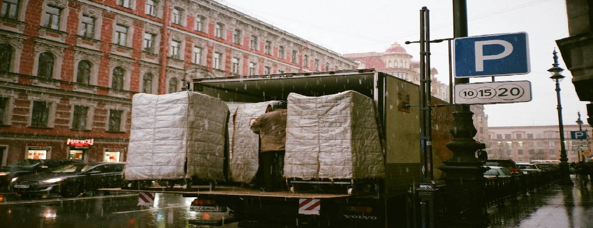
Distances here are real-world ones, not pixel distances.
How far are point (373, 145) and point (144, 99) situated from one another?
154 inches

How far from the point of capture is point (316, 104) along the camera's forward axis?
22.3ft

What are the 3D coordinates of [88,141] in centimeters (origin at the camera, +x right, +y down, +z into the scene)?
(-1379, 179, 2775)

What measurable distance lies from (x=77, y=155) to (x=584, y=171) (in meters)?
30.5

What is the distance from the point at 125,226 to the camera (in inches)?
342

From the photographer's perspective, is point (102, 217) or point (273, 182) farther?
point (102, 217)

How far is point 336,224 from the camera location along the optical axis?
6914 mm

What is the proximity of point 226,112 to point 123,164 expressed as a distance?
10.9m

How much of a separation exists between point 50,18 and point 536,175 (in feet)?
96.4

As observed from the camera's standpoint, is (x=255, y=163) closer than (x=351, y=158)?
No

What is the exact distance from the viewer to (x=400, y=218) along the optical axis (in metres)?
7.67

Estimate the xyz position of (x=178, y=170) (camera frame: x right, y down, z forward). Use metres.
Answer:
(-1.88, 0.90, 6.69)

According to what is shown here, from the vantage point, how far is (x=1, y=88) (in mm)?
24703

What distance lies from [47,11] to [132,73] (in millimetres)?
6648

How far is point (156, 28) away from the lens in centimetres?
3253

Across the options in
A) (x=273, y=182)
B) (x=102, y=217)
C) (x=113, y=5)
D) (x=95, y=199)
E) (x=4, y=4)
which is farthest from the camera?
(x=113, y=5)

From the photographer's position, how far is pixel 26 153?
2503 centimetres

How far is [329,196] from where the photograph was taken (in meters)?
5.97

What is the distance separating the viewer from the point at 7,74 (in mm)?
24859

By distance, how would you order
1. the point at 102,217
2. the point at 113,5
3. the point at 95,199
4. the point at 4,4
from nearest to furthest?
the point at 102,217, the point at 95,199, the point at 4,4, the point at 113,5

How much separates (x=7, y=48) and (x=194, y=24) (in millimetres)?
14004

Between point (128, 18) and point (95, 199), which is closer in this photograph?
point (95, 199)

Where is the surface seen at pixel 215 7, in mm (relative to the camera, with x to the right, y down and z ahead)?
(-7097, -9368, 36875)
